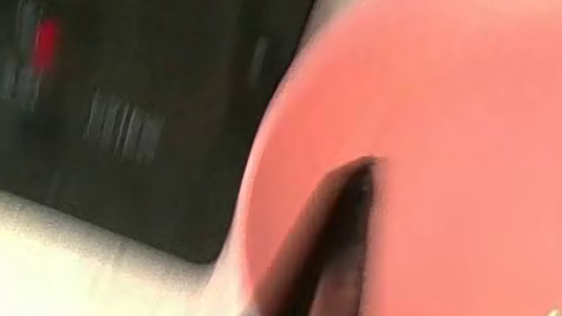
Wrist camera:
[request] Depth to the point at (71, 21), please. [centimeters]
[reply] Depth: 22.2 centimetres.
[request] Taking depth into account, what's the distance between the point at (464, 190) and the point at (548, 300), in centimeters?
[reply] Around 5.2 centimetres.
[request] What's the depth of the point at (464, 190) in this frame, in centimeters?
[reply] Looks like 20.9 centimetres.
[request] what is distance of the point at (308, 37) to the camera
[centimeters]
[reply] The point at (308, 37) sits about 20.4 centimetres away.
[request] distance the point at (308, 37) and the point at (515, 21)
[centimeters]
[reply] I get 6.0 centimetres.
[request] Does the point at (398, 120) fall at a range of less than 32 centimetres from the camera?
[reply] yes
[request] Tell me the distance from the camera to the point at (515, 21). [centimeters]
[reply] 18.4 centimetres.
